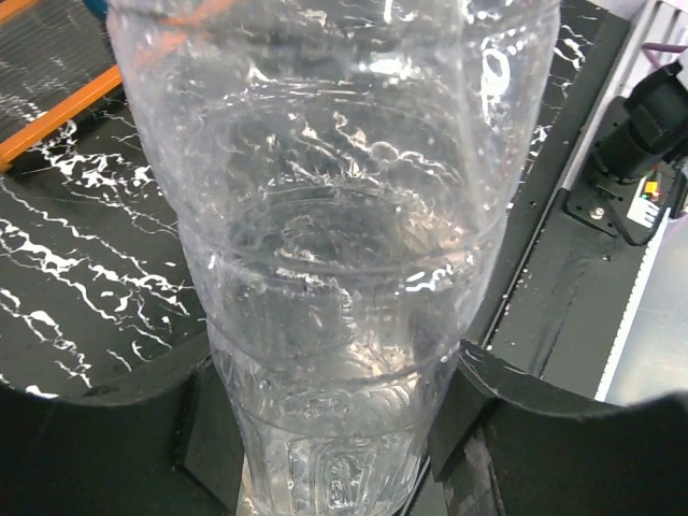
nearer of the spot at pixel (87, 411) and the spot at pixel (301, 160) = spot at pixel (87, 411)
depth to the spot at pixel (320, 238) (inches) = 3
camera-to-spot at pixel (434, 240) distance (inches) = 3
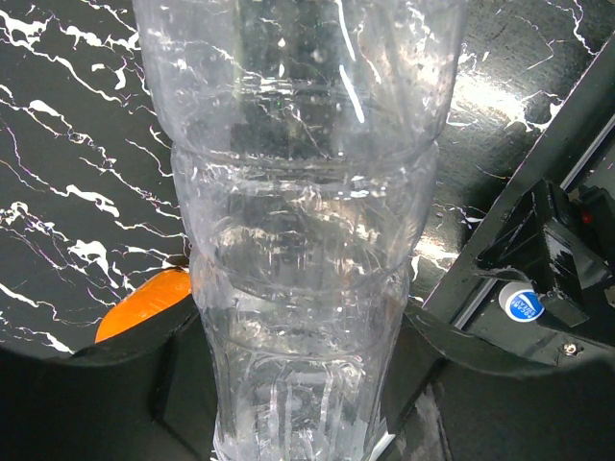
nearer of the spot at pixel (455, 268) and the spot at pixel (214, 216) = spot at pixel (214, 216)
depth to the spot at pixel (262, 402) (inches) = 4
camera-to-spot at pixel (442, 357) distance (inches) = 3
